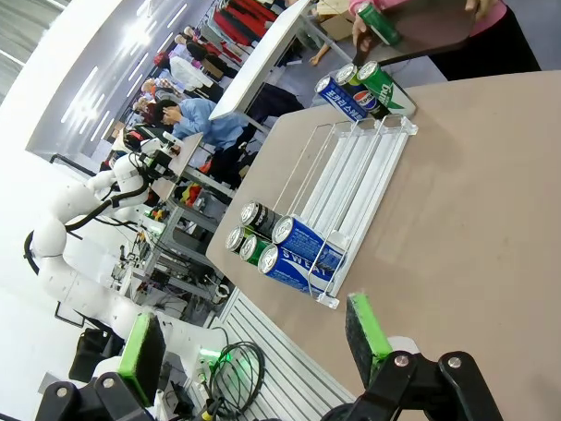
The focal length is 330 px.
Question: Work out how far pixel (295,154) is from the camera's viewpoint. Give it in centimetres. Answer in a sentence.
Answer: Measured from the camera, pixel (295,154) is 97.9 cm away.

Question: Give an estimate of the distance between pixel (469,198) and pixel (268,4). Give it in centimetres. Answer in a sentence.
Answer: The distance of pixel (469,198) from pixel (268,4) is about 396.8 cm.

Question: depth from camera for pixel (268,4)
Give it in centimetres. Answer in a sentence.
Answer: In this image, the depth of pixel (268,4) is roughly 352.3 cm.

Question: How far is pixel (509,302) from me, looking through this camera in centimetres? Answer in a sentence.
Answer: Along the camera's viewing axis, pixel (509,302) is 33.1 cm out.

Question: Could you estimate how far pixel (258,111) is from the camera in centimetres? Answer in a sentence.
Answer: The distance from the camera to pixel (258,111) is 304.2 cm.

